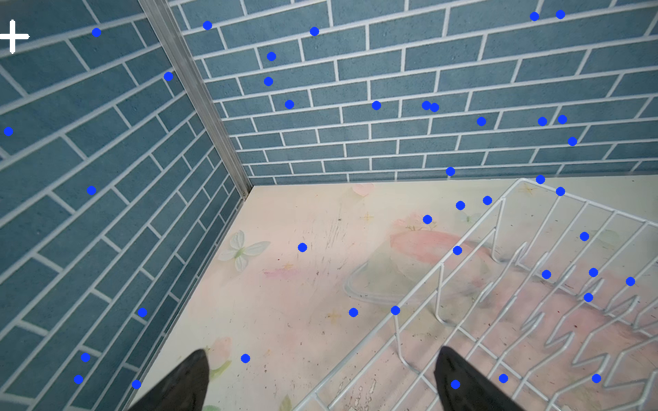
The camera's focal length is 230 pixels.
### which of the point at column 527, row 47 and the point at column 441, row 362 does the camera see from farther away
The point at column 527, row 47.

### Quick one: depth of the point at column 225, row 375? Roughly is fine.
35 centimeters.

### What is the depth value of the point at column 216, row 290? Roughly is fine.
46 centimeters.

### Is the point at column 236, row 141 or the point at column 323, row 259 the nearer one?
The point at column 323, row 259.

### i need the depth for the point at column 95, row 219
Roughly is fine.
35 centimeters.

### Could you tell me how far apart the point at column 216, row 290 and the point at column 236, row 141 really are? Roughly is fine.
37 centimeters.

